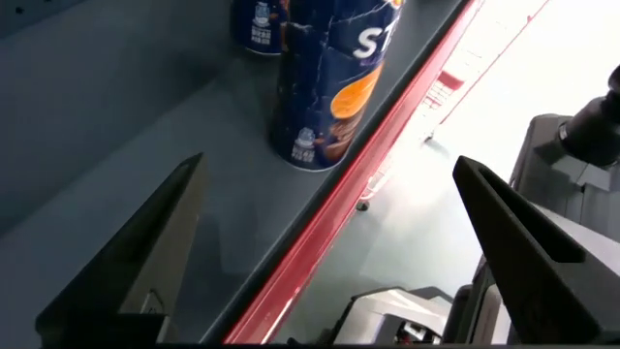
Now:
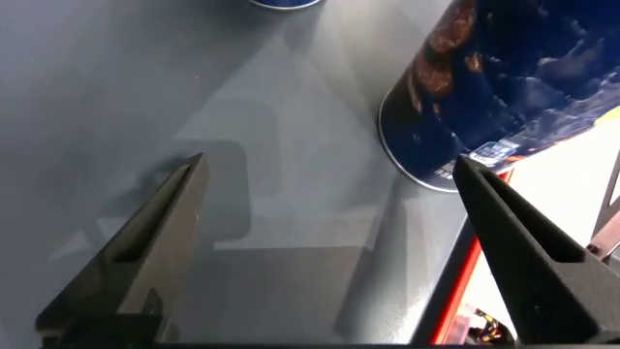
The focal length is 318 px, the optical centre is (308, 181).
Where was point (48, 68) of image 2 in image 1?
[80, 90]
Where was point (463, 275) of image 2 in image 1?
[316, 212]
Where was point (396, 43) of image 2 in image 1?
hidden
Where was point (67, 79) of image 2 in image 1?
[89, 96]
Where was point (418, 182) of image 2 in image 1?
[293, 159]
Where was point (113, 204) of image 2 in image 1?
[109, 161]
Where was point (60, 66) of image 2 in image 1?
[86, 89]
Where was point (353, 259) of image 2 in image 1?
[245, 196]
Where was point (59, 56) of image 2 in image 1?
[86, 84]
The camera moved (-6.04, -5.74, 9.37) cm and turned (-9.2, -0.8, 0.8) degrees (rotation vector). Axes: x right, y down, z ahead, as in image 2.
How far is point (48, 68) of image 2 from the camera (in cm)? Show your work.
Same point in image 1: (80, 90)
Lens distortion: small
With the camera's turn undone = (80, 90) rotated by (9.2, 0.8, -0.8) degrees = (71, 36)
Parallax in y = 36 - 68 = -32 px
Pixels from centre = 36 - 181 = -145 px
Depth = (focal length * move down - pixels from centre * move ahead) / parallax = (318 * (-5.74) - (-145) * 9.37) / (-32) = (-1825.32 - (-1358.65)) / (-32) = -466.67 / (-32) = 14.6 cm
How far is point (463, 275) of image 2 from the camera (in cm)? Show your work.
Same point in image 1: (316, 212)
Lens distortion: small
With the camera's turn undone = (316, 212) rotated by (9.2, 0.8, -0.8) degrees = (321, 161)
Parallax in x = 321 - 463 = -142 px
Pixels from centre = 321 - 308 = 13 px
Depth = (focal length * move right - pixels from centre * move ahead) / parallax = (318 * (-6.04) - 13 * 9.37) / (-142) = (-1920.72 - 121.81) / (-142) = -2042.53 / (-142) = 14.4 cm
